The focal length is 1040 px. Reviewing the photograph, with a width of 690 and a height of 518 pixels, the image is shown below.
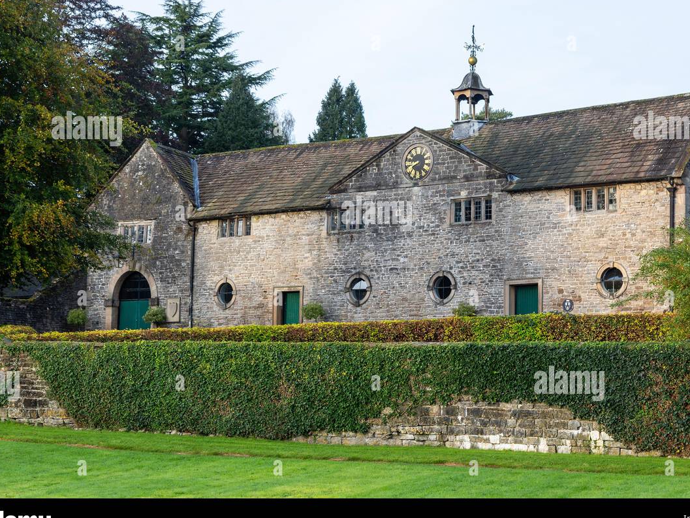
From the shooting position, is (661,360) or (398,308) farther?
(398,308)

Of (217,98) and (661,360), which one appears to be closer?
(661,360)

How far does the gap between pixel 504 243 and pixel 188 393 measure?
45.9 feet

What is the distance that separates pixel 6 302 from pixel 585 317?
2412 centimetres

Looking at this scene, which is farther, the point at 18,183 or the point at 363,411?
the point at 18,183

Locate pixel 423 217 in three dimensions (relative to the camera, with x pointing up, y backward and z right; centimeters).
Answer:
(146, -3635, 273)

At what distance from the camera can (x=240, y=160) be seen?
146 ft

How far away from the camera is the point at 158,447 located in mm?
21478

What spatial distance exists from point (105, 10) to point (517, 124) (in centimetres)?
2940

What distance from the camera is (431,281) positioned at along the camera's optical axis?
35879 millimetres

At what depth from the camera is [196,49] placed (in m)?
61.3

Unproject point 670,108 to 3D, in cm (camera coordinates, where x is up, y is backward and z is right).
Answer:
(514, -3536, 1115)

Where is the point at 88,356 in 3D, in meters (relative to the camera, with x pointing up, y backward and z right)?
(-2.38, -25.85, -6.29)

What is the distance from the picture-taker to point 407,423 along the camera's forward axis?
22756mm

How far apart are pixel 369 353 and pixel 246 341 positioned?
5.54 meters

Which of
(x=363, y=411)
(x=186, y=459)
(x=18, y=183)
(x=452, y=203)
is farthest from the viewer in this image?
(x=452, y=203)

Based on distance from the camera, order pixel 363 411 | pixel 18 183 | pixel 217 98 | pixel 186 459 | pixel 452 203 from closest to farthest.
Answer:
pixel 186 459
pixel 363 411
pixel 18 183
pixel 452 203
pixel 217 98

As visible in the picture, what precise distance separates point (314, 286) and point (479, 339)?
31.7 ft

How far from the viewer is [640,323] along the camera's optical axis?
28.3 meters

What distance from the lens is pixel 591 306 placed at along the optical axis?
32.9 m

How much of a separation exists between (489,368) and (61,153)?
15514mm

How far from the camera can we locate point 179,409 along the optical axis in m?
24.8

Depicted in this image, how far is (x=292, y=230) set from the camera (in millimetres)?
39129
